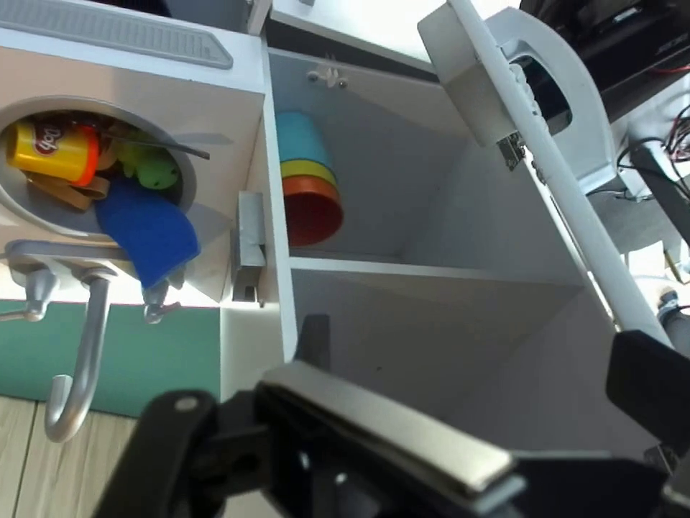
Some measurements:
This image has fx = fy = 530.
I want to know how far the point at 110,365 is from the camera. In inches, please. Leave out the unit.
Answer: 63.0
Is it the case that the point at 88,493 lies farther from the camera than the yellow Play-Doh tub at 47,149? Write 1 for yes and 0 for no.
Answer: 1
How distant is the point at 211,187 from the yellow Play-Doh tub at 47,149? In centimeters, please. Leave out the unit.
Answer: 12.7
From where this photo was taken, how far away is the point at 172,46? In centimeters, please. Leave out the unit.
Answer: 41.7
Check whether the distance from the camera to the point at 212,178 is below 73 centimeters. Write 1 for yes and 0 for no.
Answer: 1
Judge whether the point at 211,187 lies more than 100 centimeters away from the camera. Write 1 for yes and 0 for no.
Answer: 0
